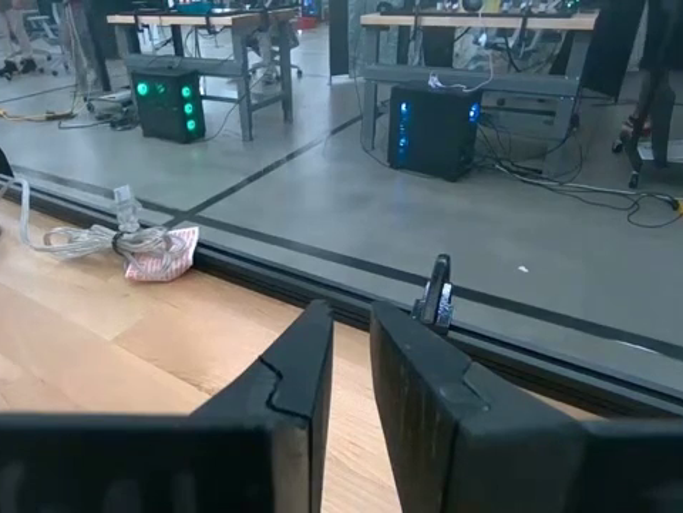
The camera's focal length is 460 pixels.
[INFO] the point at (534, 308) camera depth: 1.543 m
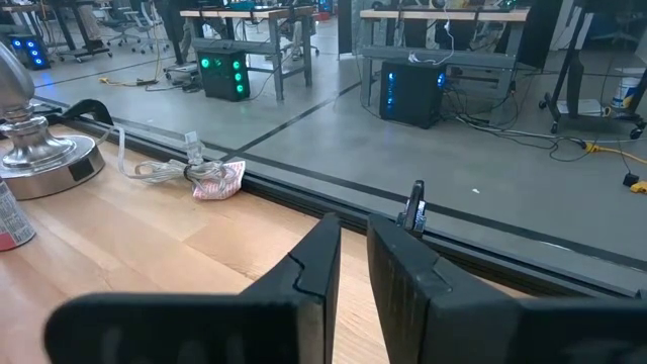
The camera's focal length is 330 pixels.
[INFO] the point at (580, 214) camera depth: 1.511 m
